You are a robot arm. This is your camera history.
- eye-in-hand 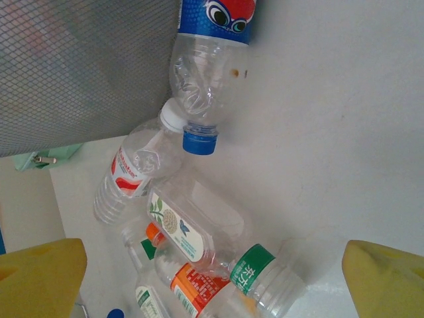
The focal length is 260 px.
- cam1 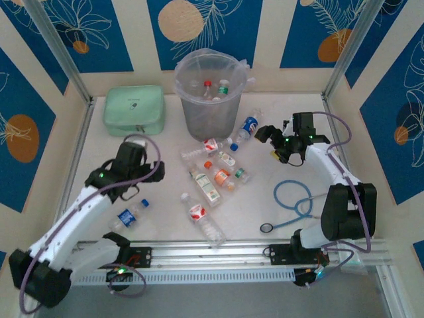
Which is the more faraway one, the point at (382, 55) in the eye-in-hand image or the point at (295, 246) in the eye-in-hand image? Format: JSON {"answer": "point at (295, 246) in the eye-in-hand image"}
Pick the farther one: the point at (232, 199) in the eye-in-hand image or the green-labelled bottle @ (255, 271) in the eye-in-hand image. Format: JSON {"answer": "point at (232, 199) in the eye-in-hand image"}
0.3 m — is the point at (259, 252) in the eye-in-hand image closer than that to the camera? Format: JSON {"answer": true}
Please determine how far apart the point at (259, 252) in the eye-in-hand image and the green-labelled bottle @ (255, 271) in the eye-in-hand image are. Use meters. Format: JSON {"answer_m": 0.016}
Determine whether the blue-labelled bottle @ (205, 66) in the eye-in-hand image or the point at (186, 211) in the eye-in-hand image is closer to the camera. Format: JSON {"answer": "blue-labelled bottle @ (205, 66) in the eye-in-hand image"}
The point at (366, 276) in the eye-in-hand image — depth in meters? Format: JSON {"answer_m": 0.081}
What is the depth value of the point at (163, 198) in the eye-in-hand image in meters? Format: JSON {"answer_m": 0.245}
